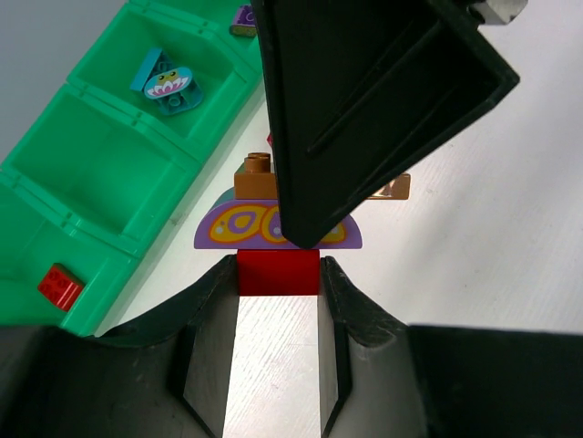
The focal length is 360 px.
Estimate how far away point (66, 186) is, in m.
0.436
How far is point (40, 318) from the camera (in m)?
0.371
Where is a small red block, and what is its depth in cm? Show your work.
Location: (59, 285)
Edge pixels: (51, 301), (71, 273)
Apparent size = sqrt((71 - 51)^2 + (301 - 273)^2) = 34 px
True size: about 3.5 cm
Depth = focal length * true size / apparent size = 360 * 3.5 / 34 = 37.1 cm
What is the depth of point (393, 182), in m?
0.126
